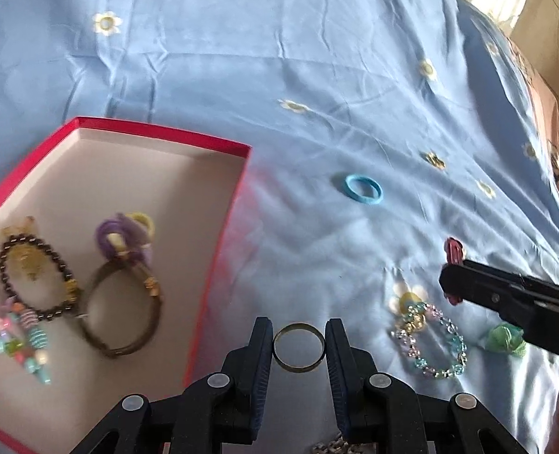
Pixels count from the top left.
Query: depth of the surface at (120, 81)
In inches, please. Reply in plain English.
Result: Along the camera's viewing axis, the surface at (120, 81) is 13.3 inches out.
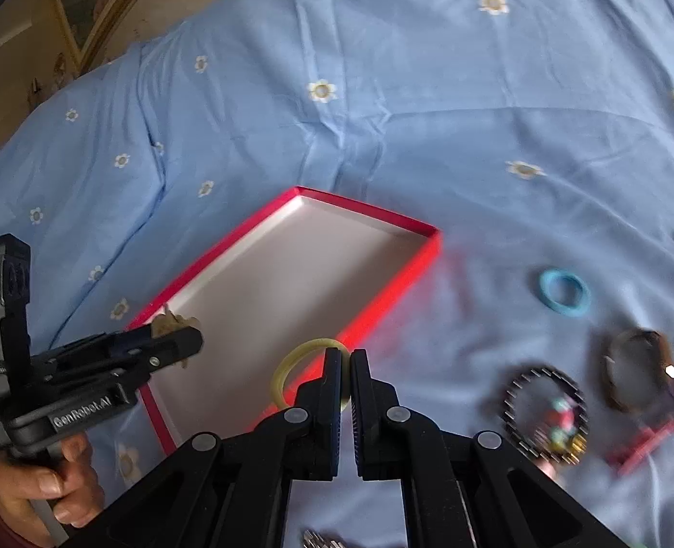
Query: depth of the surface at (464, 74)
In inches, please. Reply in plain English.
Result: Along the camera's viewing axis, the surface at (464, 74) is 13.1 inches out.
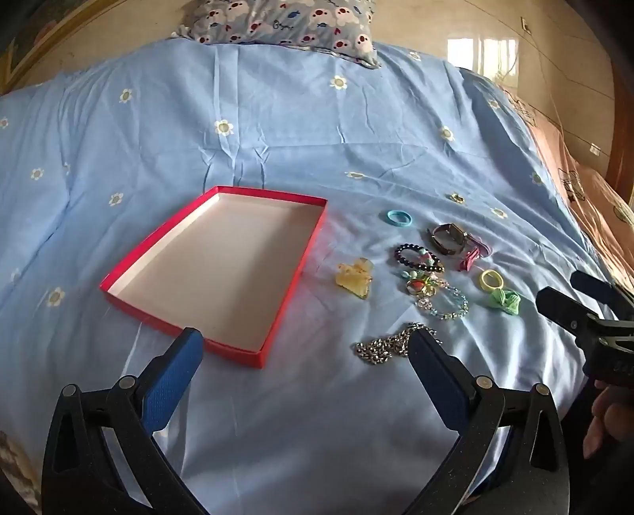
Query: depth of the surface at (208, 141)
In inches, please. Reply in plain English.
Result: Along the camera's viewing axis, the surface at (208, 141) is 19.4 inches out.
